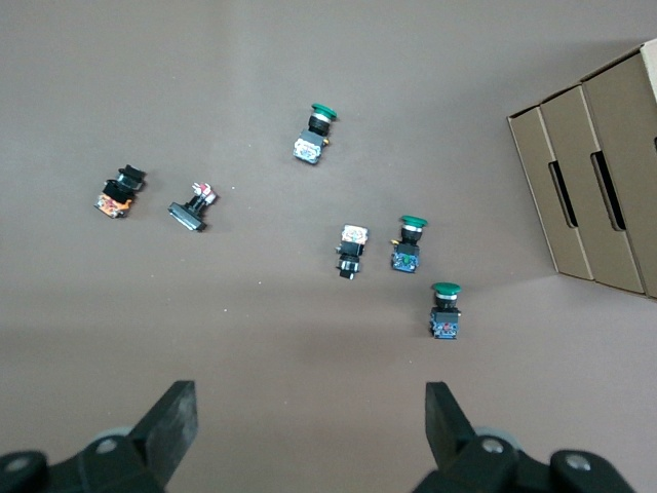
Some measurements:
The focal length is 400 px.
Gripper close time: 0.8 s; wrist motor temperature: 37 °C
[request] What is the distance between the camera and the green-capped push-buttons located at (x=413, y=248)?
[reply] 56.3 cm
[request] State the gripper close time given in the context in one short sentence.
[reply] The gripper close time is 0.8 s.
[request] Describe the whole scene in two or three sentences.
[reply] Several small electrical components, some with green caps, lie scattered on a plain grey-brown surface. A cardboard-coloured box with dark slots stands at the right edge. Two dark gripper fingers reach in from the bottom of the picture.
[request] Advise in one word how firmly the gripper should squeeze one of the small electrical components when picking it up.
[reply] Gently
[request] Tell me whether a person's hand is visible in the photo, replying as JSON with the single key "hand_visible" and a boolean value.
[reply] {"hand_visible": false}
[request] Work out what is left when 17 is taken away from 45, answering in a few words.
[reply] 28 is left
